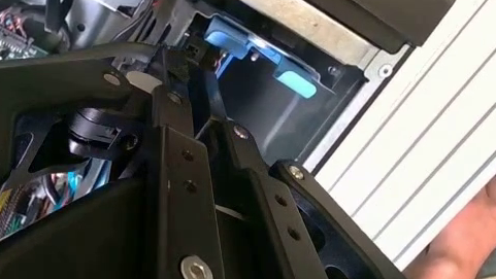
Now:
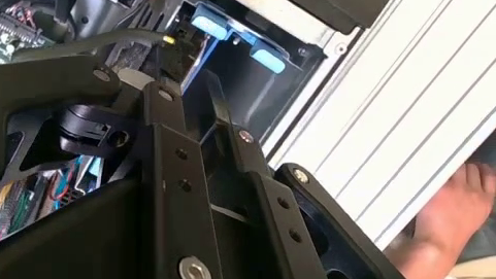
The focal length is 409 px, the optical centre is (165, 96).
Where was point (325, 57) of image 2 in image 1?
[366, 80]
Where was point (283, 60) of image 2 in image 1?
[313, 82]
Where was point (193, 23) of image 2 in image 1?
[206, 39]
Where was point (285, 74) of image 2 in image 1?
[315, 98]
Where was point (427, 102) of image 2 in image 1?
[453, 115]
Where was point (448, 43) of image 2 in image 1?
[478, 51]
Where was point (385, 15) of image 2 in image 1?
hidden
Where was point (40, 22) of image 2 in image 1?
[31, 30]
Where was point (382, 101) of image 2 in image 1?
[404, 114]
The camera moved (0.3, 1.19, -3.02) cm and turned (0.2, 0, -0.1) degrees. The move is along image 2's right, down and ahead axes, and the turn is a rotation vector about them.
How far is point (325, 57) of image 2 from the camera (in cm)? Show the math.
In image 1: (366, 80)
Lens distortion: small
With the camera's turn undone = (366, 80) rotated by (-0.2, 0, 0.1) degrees = (366, 82)
Disparity in x = 366 - 325 = 41 px
Pixels from centre = 366 - 165 = 201 px
Depth = (focal length · move right - pixels from centre · move ahead) / disparity = (409 · 0.3 - 201 · (-3.02)) / 41 = (122.7 - (-607.02)) / 41 = 729.72 / 41 = 17.8 cm
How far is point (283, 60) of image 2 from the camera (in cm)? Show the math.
In image 1: (313, 82)
Lens distortion: small
With the camera's turn undone = (313, 82) rotated by (-0.2, 0, 0.1) degrees = (313, 84)
Disparity in x = 313 - 283 = 30 px
Pixels from centre = 313 - 165 = 148 px
Depth = (focal length · move right - pixels from centre · move ahead) / disparity = (409 · 0.3 - 148 · (-3.02)) / 30 = (122.7 - (-446.96)) / 30 = 569.66 / 30 = 19.0 cm
